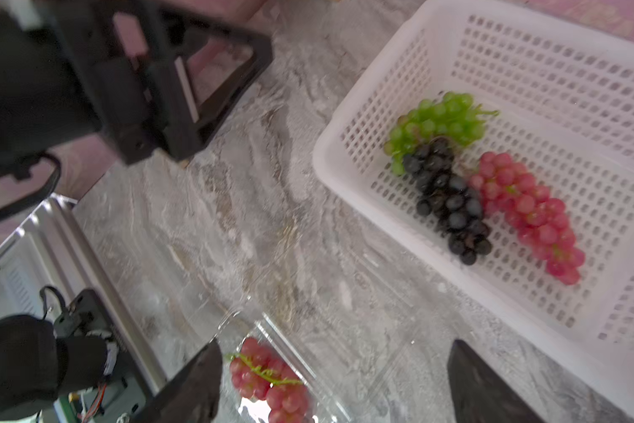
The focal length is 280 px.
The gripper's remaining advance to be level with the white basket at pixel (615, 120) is 24.4 cm.
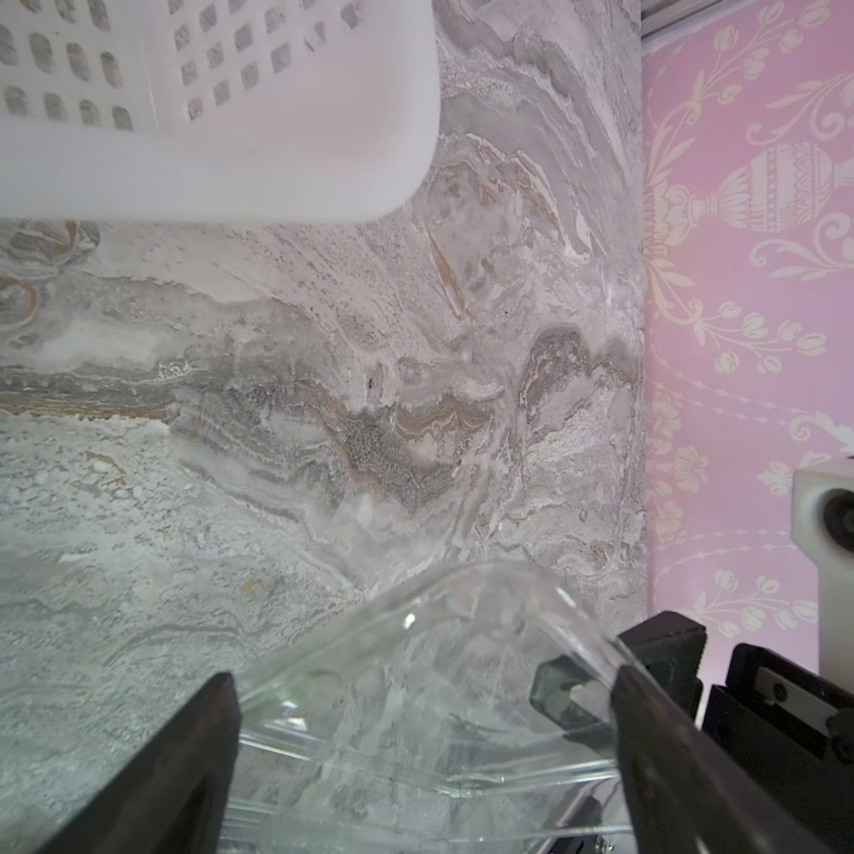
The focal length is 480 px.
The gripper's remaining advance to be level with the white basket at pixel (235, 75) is 13.1 cm.
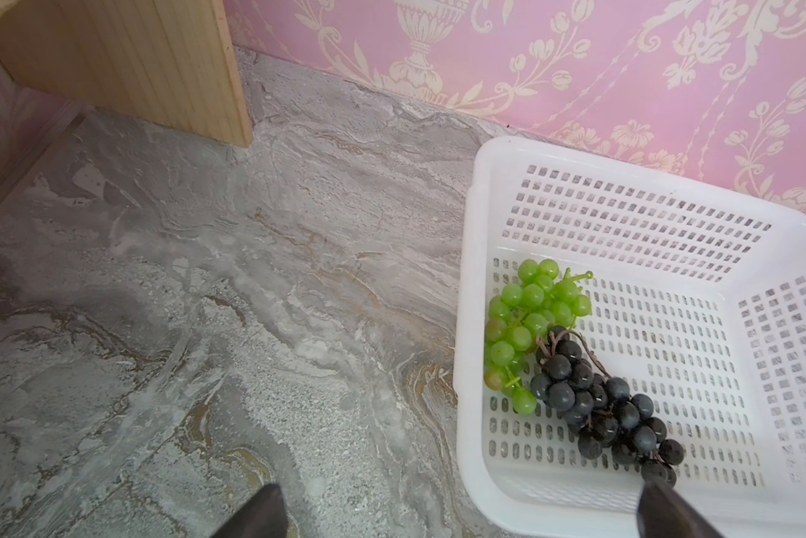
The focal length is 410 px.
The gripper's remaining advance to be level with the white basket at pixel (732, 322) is 30.2 cm.
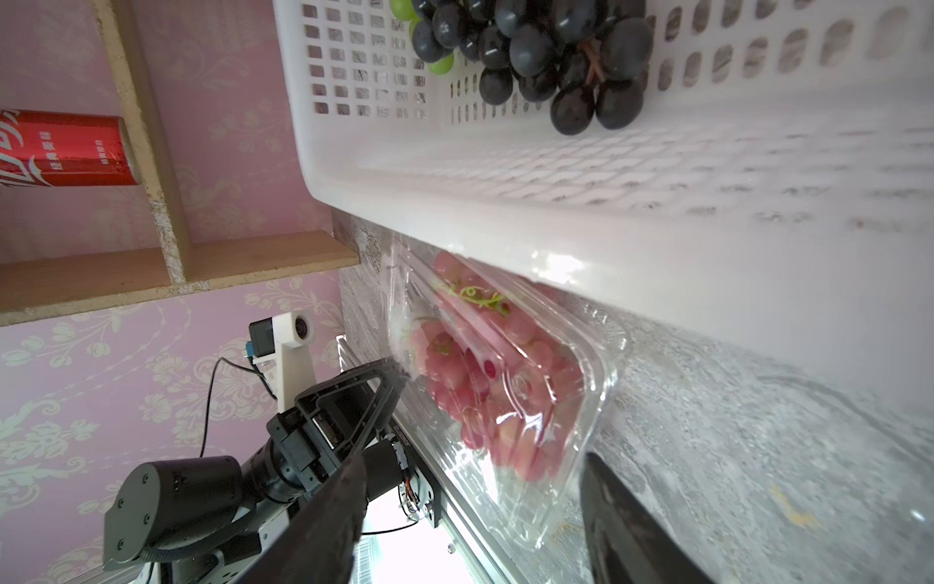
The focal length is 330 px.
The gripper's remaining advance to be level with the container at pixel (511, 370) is 9.5 cm.
